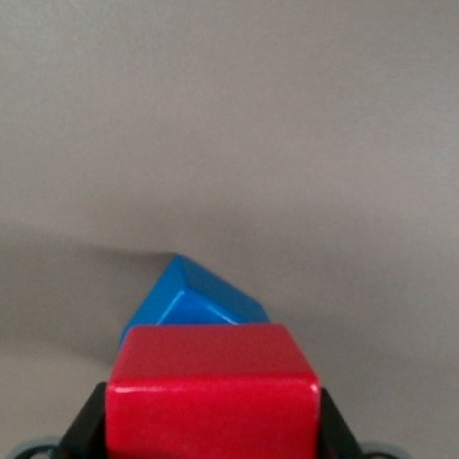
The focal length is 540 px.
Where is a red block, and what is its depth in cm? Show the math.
Position in the image: (212, 404)
Edge pixels: (107, 436), (315, 436)
Apparent size = 315 - 107 = 208 px
Actual size ≈ 4.9 cm
Distance = focal length × actual size / apparent size = 540 × 4.9 / 208 = 12.7 cm
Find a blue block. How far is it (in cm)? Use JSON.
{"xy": [187, 296], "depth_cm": 20.7}
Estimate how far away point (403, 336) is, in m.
0.278
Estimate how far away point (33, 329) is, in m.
0.244
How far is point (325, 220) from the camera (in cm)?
25.8
